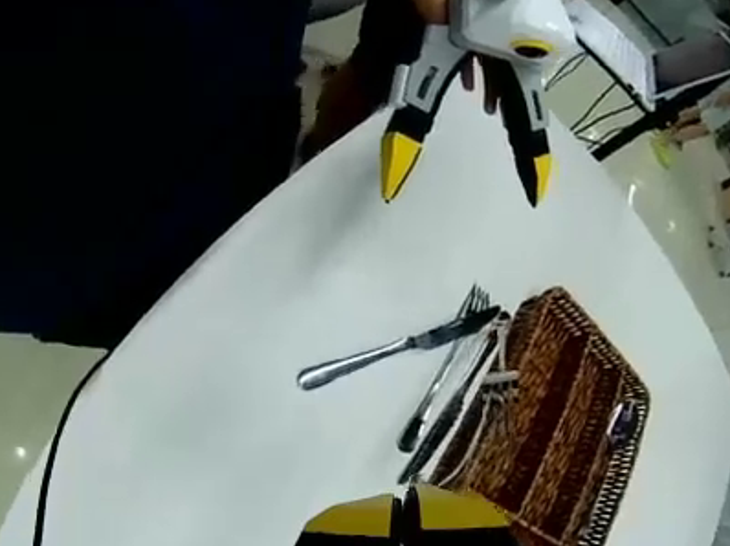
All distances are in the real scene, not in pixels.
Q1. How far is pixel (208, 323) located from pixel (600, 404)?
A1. Straight line: 47.3 cm.

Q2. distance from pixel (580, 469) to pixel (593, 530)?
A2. 9.2 cm or so.

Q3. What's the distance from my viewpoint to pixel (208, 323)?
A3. 32.0 cm.

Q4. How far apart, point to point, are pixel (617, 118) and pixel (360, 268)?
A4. I'd say 353.4 cm.

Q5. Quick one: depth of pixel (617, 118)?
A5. About 273.8 cm.

